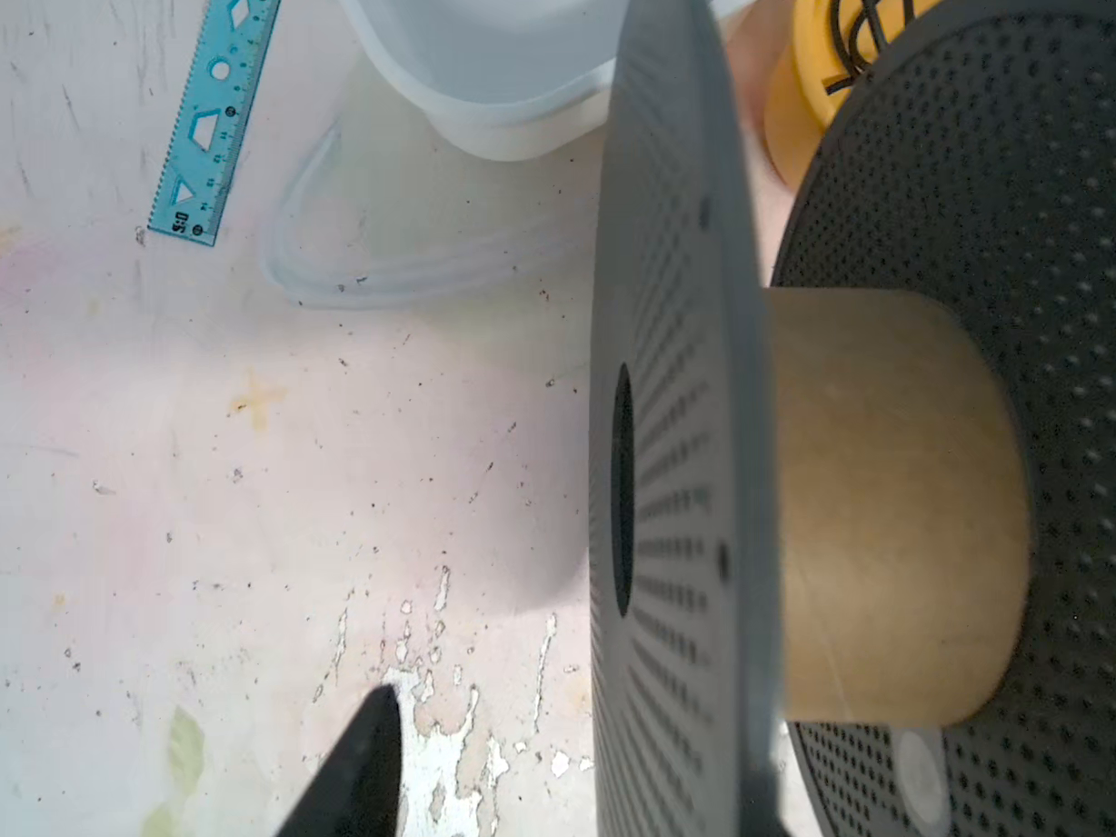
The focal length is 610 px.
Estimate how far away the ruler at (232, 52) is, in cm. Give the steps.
Actual size ≈ 3.0 cm
Endpoints: (198, 43), (263, 61)
Size in the image = √((263 − 198)² + (61 − 43)²) = 67 px
Distance = focal length × actual size ÷ size in the image = 610 × 3.0 ÷ 67 = 27.3 cm
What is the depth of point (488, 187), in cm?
25.5
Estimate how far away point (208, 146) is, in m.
0.264
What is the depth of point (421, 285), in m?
0.255
